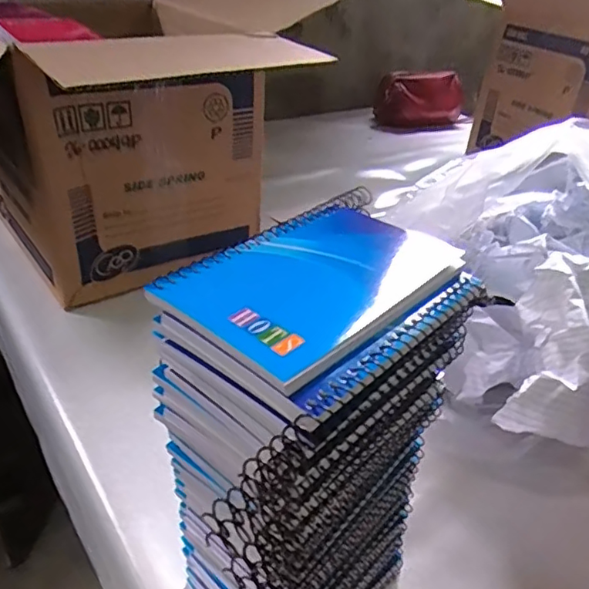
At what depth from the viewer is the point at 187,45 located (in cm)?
56.8

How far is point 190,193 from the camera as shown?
26.13 inches

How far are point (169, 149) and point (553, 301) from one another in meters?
0.425

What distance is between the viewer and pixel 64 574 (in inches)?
43.87

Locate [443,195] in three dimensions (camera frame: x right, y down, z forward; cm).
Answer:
(14.3, -9.5, 53.0)

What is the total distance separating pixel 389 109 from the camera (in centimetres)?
133.5

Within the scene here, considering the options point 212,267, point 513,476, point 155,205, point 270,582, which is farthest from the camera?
point 155,205

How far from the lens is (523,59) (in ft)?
3.346

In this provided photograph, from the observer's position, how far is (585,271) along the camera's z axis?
0.466 metres

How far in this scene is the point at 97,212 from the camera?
61.1cm

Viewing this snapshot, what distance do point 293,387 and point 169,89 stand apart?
0.493 m

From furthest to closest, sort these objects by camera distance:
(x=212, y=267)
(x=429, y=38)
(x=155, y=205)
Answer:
(x=429, y=38) → (x=155, y=205) → (x=212, y=267)

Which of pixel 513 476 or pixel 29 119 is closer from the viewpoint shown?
pixel 513 476

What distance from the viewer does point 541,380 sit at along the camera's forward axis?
40.4cm

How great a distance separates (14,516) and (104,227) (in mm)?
962

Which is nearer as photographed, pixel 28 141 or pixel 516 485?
pixel 516 485

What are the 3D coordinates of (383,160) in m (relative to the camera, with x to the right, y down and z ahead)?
(0.199, -0.299, 1.238)

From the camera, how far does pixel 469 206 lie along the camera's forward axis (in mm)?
567

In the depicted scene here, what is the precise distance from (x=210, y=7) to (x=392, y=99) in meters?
0.550

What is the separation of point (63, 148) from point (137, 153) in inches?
3.15

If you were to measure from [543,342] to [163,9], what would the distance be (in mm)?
728

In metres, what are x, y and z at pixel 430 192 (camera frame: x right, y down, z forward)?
(0.132, -0.099, 0.537)
